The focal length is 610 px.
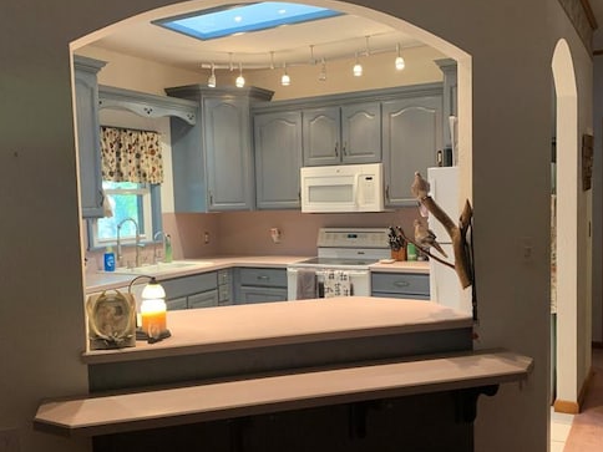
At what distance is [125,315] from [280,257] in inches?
134

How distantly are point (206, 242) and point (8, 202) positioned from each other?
3.77m

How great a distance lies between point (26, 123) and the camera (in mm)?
2129

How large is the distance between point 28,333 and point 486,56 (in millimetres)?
2110

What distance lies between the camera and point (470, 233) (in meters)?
2.61

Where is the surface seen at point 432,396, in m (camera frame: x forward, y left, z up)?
(2.59, -0.57, -0.74)

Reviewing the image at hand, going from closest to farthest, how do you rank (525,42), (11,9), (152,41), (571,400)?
1. (11,9)
2. (525,42)
3. (571,400)
4. (152,41)

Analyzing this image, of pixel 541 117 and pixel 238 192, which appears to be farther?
pixel 238 192

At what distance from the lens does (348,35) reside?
463 cm

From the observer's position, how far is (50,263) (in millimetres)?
2168

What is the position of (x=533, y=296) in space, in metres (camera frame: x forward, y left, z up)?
(2.69, -1.04, -0.32)

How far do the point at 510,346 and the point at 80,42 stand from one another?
2.14 metres

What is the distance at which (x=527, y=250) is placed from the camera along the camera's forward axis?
2.66 metres

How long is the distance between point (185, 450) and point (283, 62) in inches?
154

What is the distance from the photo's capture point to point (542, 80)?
266cm

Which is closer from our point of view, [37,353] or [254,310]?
[37,353]

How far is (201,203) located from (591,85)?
3.23 meters

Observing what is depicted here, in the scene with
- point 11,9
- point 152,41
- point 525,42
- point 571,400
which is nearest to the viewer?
point 11,9

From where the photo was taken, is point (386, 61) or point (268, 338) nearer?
point (268, 338)

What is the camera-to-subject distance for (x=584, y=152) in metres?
3.77

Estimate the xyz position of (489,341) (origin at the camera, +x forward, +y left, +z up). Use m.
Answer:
(2.63, -0.82, -0.51)

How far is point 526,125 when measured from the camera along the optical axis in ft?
8.67

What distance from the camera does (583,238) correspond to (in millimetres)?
3931
